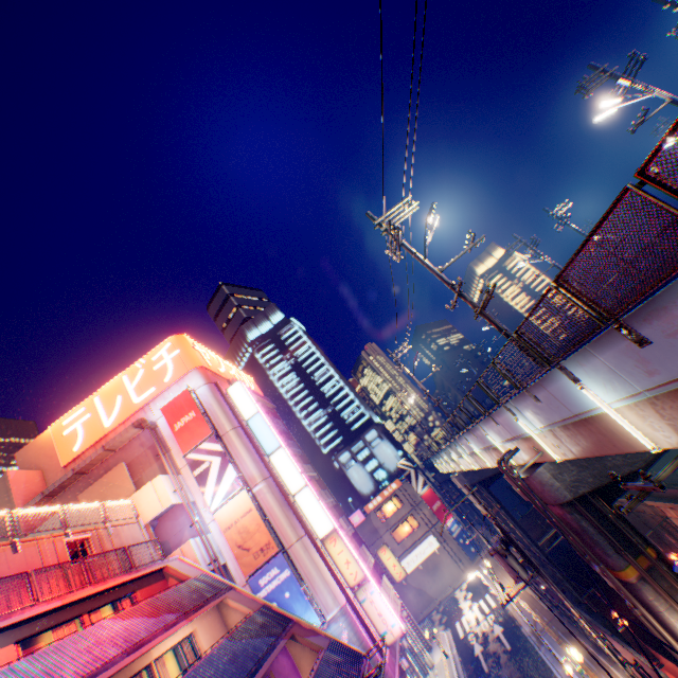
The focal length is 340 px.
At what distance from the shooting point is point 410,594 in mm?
40469

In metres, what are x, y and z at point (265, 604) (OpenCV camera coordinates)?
(-3.81, 13.75, 17.56)

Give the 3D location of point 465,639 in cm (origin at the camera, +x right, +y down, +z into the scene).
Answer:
(1048, 2486, 2806)

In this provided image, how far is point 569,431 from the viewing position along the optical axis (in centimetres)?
1012

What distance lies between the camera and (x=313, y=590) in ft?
68.2

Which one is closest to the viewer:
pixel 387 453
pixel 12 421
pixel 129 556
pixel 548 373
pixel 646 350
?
pixel 646 350

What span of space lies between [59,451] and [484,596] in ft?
129

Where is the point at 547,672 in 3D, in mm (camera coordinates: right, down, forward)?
(11658, 18658, 18984)

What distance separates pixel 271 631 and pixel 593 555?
14.0m

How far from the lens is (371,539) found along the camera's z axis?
43.3 metres

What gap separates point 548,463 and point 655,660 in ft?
71.5

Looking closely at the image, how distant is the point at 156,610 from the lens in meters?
14.0

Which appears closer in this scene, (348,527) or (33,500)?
(33,500)

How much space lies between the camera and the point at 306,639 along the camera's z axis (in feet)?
52.3

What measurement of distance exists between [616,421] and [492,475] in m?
30.2

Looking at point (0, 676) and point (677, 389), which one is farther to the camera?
point (0, 676)

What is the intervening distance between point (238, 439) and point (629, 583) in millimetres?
22248

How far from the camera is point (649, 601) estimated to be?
12.0 metres

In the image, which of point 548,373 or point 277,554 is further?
point 277,554

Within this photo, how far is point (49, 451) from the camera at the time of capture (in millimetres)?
27469

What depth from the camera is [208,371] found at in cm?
2892

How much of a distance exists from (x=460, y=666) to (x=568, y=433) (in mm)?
26474

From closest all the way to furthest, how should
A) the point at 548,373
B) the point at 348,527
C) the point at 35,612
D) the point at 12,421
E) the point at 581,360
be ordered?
the point at 581,360, the point at 548,373, the point at 35,612, the point at 348,527, the point at 12,421
